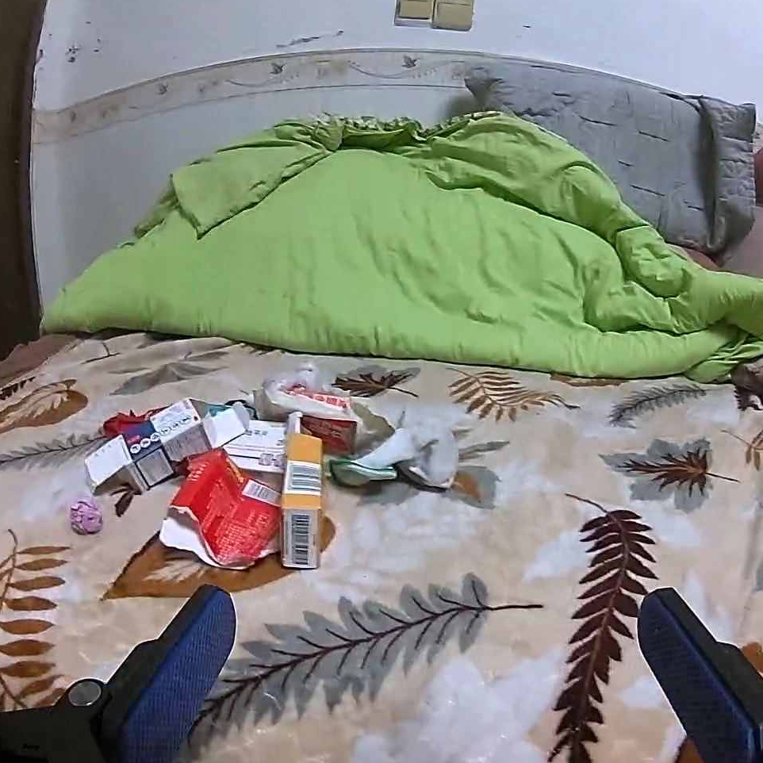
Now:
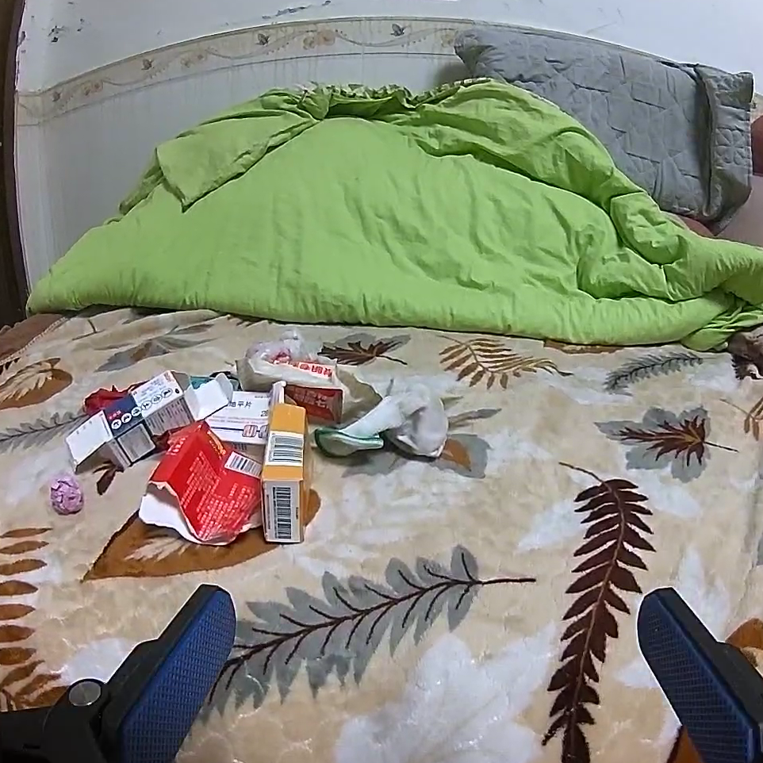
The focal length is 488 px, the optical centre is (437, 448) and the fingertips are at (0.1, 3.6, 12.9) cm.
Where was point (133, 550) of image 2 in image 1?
[153, 571]
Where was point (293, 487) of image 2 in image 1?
[311, 515]
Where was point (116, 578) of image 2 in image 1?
[135, 598]
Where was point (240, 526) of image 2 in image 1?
[258, 551]
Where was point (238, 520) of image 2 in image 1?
[256, 545]
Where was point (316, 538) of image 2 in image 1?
[331, 564]
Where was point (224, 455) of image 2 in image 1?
[241, 482]
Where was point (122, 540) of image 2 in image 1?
[142, 561]
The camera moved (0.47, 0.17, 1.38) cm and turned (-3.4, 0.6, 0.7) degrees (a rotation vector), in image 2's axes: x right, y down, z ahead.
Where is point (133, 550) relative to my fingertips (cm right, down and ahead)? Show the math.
Same point in image 1: (153, 571)
Lens distortion: too large to triangulate
Depth ≈ 26.2 cm
Right of the camera ≈ -19.3 cm
Down from the camera ≈ 6.5 cm
From the fingertips = (right, down, depth) - fingertips = (-19.3, 6.5, 26.2) - (0.1, 3.6, 12.9) = (-19.4, 2.9, 13.3) cm
Would closing now pinch that exact spot? no
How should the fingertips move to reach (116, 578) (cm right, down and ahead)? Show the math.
Same point in image 1: (135, 598)
Lens distortion: too large to triangulate
Depth ≈ 24.0 cm
Right of the camera ≈ -19.4 cm
Down from the camera ≈ 7.8 cm
From the fingertips = (right, down, depth) - fingertips = (-19.4, 7.8, 24.0) - (0.1, 3.6, 12.9) = (-19.5, 4.2, 11.1) cm
Would closing now pinch that exact spot? no
